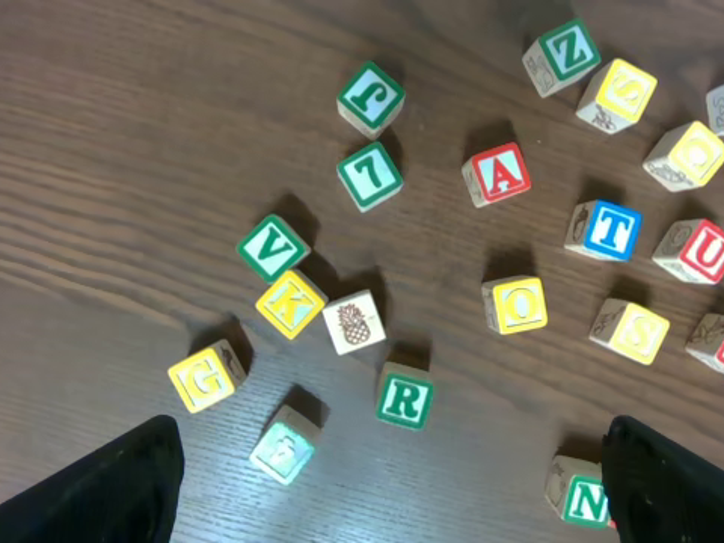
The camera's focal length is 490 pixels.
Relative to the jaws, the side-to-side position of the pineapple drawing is 0.8 inches to the left.
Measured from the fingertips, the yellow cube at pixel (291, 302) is 7.9 inches away.
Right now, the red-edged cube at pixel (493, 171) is 8.9 inches from the gripper tips.
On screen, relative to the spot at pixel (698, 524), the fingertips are higher.
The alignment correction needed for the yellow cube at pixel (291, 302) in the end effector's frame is 2.2 inches to the left and 2.8 inches down.
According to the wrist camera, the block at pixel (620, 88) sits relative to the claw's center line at 1.7 inches up.
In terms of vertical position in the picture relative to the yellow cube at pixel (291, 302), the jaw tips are further down.
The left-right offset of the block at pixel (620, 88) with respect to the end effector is 5.5 inches to the right.
